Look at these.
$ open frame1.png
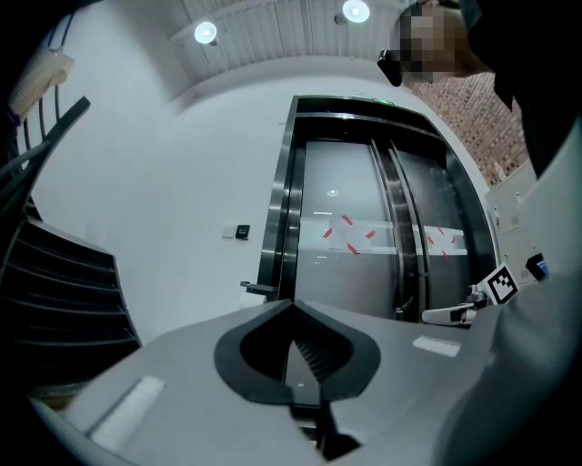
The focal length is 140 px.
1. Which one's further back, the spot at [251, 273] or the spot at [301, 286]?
The spot at [301, 286]
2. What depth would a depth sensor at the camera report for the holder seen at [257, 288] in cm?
56.6 cm
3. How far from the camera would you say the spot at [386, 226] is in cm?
89.6 cm
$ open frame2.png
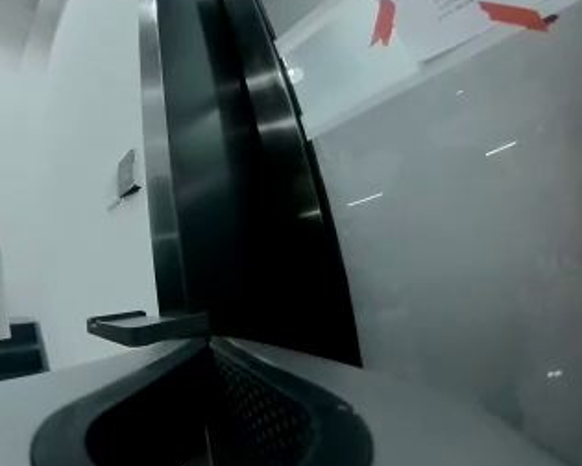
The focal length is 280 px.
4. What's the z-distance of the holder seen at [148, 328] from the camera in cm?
23.2 cm
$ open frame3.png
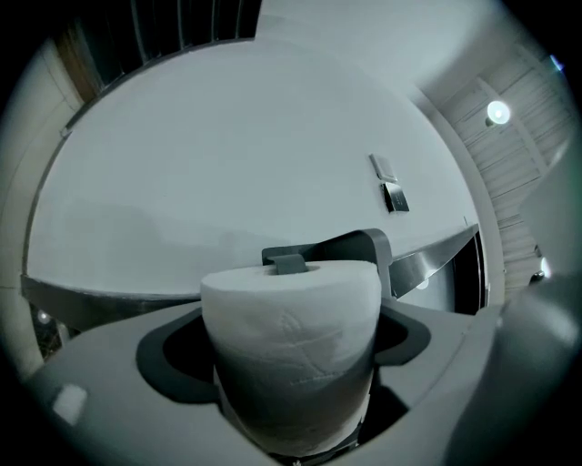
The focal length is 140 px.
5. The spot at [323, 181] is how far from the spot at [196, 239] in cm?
25.2 cm
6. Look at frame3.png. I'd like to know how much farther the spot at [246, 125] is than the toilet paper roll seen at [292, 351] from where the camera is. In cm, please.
18.7 cm
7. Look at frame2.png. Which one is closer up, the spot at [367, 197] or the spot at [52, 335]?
The spot at [367, 197]
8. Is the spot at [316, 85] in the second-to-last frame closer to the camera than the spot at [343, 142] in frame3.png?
No
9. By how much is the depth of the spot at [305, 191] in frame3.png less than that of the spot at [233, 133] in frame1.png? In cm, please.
97.2 cm
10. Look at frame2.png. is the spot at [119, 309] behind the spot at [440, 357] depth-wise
Yes
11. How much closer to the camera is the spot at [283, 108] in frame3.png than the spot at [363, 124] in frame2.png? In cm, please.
14.0 cm
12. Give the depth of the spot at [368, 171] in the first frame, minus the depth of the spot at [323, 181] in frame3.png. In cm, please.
81.5 cm
